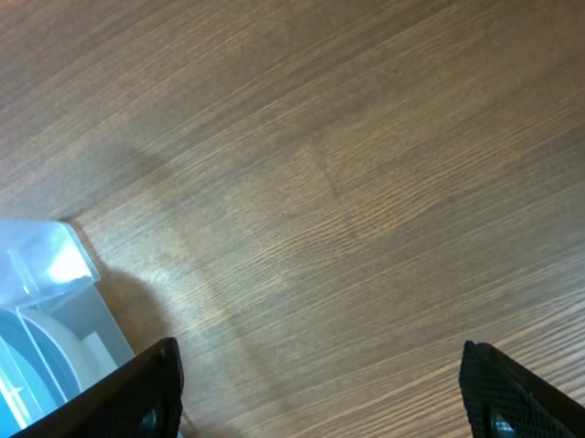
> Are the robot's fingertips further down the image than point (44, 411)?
no
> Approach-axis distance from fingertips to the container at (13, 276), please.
18.4 centimetres
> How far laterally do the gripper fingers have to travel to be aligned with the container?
24.0 centimetres left
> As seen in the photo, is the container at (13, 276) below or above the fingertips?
above
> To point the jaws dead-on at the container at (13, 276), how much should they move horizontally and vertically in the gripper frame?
24.0 centimetres left, then 10.4 centimetres down
